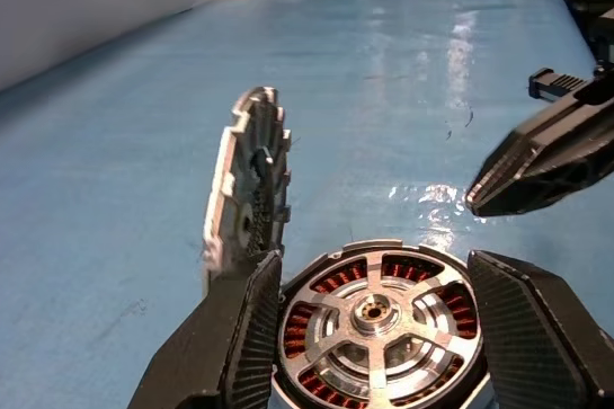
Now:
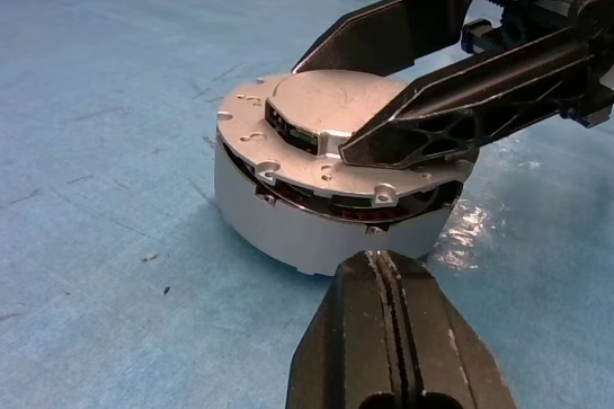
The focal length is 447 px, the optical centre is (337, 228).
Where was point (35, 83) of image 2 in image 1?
[40, 302]
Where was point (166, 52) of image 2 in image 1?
[145, 206]
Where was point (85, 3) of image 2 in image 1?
[41, 169]
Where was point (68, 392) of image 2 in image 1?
out of view
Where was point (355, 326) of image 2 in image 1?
on the gripper
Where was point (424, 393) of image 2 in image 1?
on the gripper
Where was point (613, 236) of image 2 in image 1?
out of view
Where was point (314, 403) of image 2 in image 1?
on the gripper
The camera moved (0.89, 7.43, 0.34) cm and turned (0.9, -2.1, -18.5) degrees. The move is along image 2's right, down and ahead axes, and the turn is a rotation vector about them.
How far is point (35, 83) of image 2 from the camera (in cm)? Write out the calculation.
Same point in image 1: (40, 302)
Lens distortion: small
Without the rotation = (40, 302) rotated by (-0.9, 2.1, 18.5) degrees = (54, 214)
Disparity in y = 214 - 83 = 131 px
Pixels from centre = 214 - 228 = -14 px
Depth = (focal length × move down - pixels from centre × move ahead) / disparity = (447 × 7.43 - (-14) × 0.34) / 131 = (3321.21 - (-4.76)) / 131 = 3325.97 / 131 = 25.4 cm
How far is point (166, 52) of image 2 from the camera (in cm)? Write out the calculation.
Same point in image 1: (145, 206)
Lens distortion: small
Without the rotation = (145, 206) rotated by (-0.9, 2.1, 18.5) degrees = (180, 157)
Disparity in y = 157 - 52 = 105 px
Pixels from centre = 157 - 228 = -71 px
Depth = (focal length × move down - pixels from centre × move ahead) / disparity = (447 × 7.43 - (-71) × 0.34) / 105 = (3321.21 - (-24.14)) / 105 = 3345.35 / 105 = 31.9 cm
